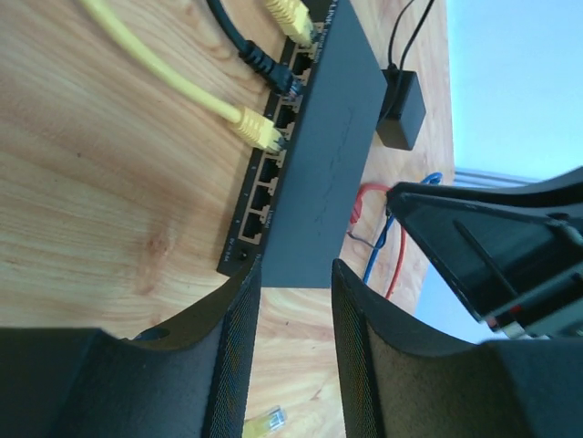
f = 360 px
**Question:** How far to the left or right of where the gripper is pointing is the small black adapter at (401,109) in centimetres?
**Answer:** right by 8.7 centimeters

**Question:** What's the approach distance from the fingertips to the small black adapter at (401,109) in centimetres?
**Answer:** 18.3 centimeters

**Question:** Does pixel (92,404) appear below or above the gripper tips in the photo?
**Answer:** below

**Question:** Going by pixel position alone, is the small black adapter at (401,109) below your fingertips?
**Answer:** no

